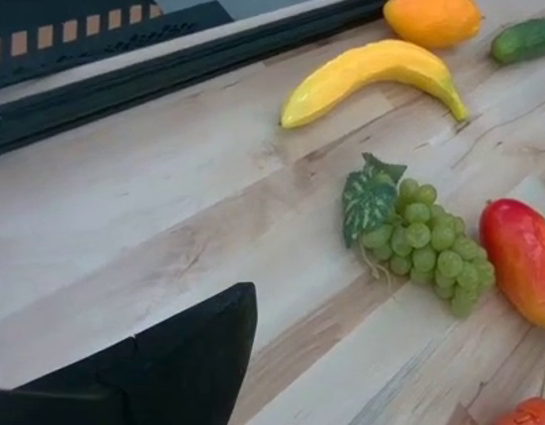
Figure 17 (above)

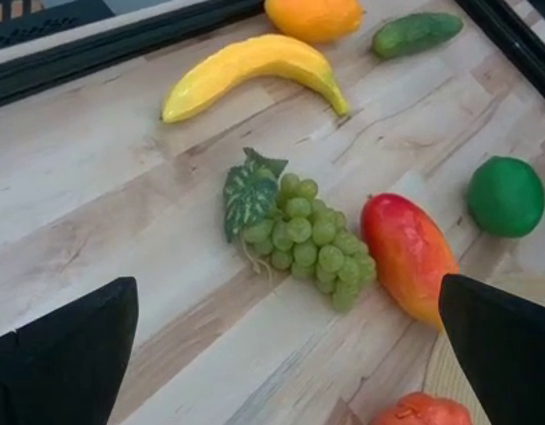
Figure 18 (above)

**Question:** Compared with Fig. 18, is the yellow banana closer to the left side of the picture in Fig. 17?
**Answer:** No.

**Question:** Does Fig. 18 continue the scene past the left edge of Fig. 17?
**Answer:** No.

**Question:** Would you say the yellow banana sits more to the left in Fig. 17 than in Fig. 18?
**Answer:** No.

